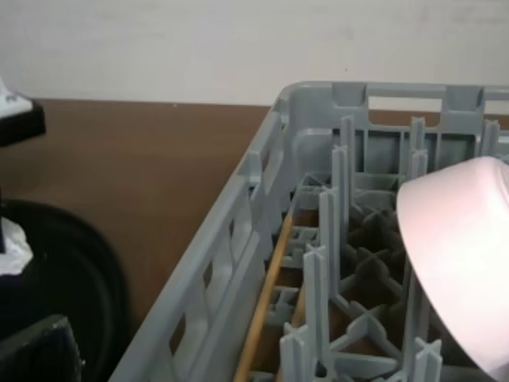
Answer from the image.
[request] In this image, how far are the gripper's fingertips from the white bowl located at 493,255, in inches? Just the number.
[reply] 5.7
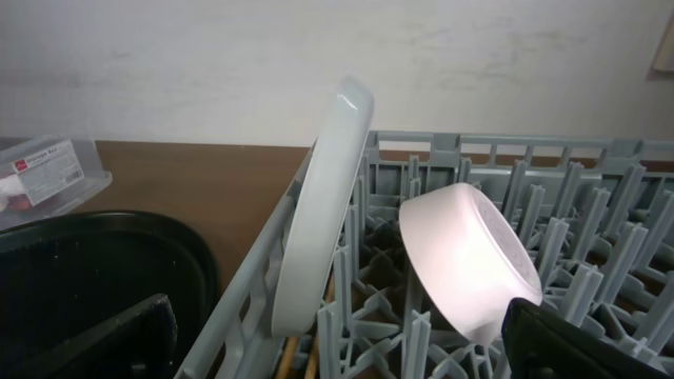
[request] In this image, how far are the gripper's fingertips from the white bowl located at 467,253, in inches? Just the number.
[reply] 5.7
